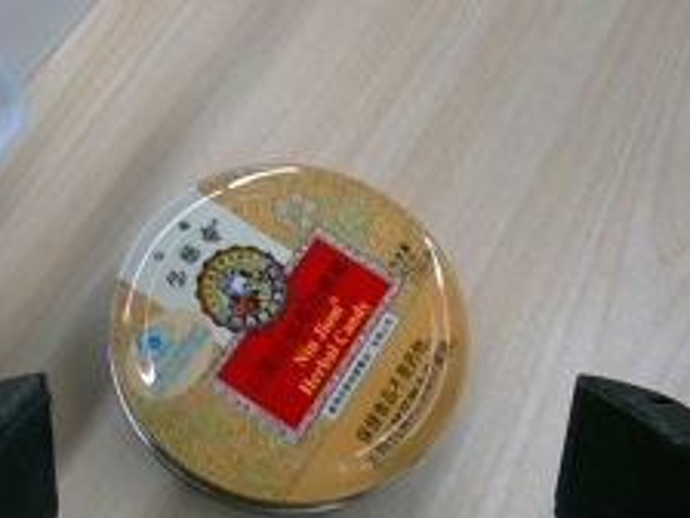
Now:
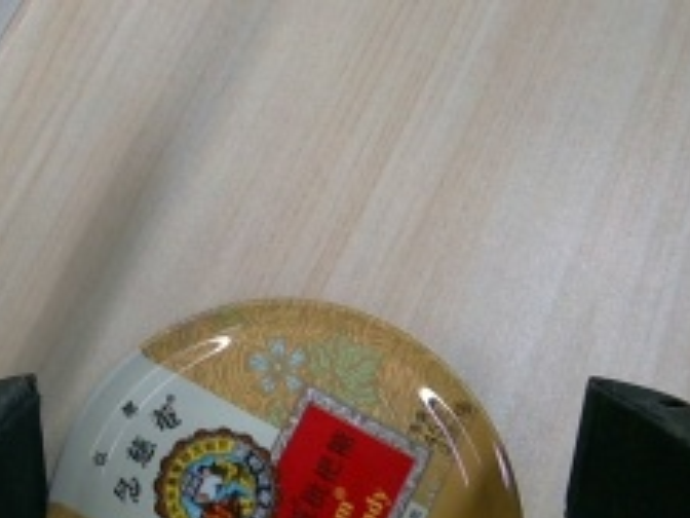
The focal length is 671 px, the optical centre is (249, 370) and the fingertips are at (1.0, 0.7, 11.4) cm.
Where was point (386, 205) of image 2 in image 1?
[384, 143]
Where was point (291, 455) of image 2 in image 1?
[300, 270]
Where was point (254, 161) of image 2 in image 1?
[286, 101]
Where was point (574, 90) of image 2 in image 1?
[534, 80]
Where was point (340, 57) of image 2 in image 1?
[358, 36]
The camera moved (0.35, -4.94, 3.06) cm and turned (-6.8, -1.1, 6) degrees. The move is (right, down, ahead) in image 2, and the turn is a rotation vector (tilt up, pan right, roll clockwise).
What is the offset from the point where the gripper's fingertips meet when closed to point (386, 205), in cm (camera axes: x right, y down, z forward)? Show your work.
In image 1: (384, 143)
Lens distortion: small
Without the rotation = (384, 143) rotated by (6.8, 1.1, -6) degrees = (374, 35)
Shift in y = 35 - 205 = -170 px
Pixels from centre = 35 - 370 = -335 px
Depth = (focal length · move down - pixels from centre · move ahead) / shift = (671 · (-4.94) - (-335) · 3.06) / (-170) = (-3314.74 - (-1025.1)) / (-170) = -2289.64 / (-170) = 13.5 cm
Right of the camera = (x - centre x) · depth / focal length = (386 - 249) · 13.5 / 671 = 2.8 cm
Down from the camera = (y - centre y) · depth / focal length = (205 - 370) · 13.5 / 671 = -3.3 cm
From the fingertips = (right, down, depth) - fingertips = (2.8, -3.3, 13.5) - (1.0, 0.7, 11.4) = (1.8, -4.0, 2.1) cm
Between the fingers? no
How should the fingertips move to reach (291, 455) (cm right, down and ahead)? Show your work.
In image 1: (300, 270)
Lens distortion: small
Without the rotation = (300, 270) rotated by (6.8, 1.1, -6) degrees = (299, 181)
Shift in y = 181 - 455 = -274 px
Pixels from centre = 181 - 370 = -189 px
Depth = (focal length · move down - pixels from centre · move ahead) / shift = (671 · (-4.94) - (-189) · 3.06) / (-274) = (-3314.74 - (-578.34)) / (-274) = -2736.4 / (-274) = 10.0 cm
Right of the camera = (x - centre x) · depth / focal length = (291 - 249) · 10.0 / 671 = 0.6 cm
Down from the camera = (y - centre y) · depth / focal length = (455 - 370) · 10.0 / 671 = 1.3 cm
From the fingertips = (right, down, depth) - fingertips = (0.6, 1.3, 10.0) - (1.0, 0.7, 11.4) = (-0.4, 0.6, -1.4) cm
Between the fingers? yes
